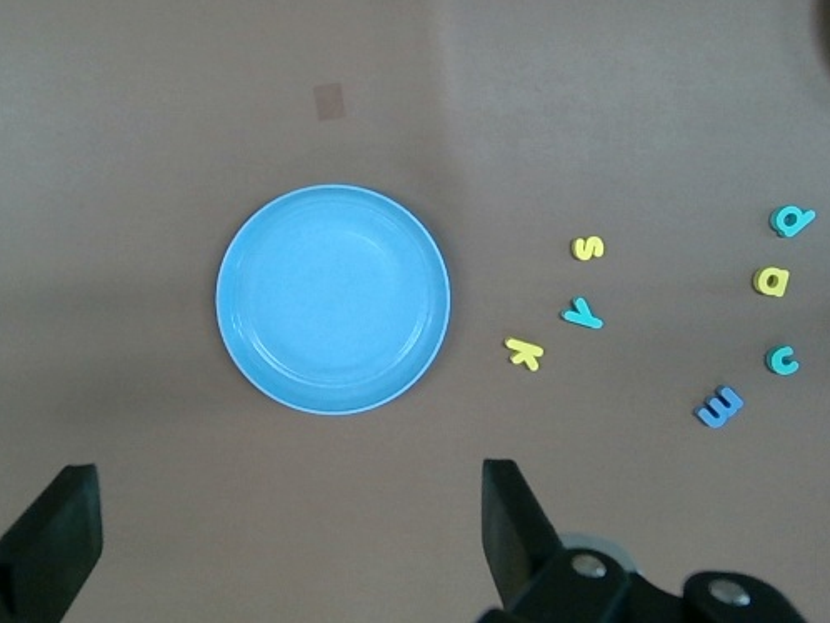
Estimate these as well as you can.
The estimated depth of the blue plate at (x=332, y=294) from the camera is 0.56 m.
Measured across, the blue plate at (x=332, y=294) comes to 0.20 m.
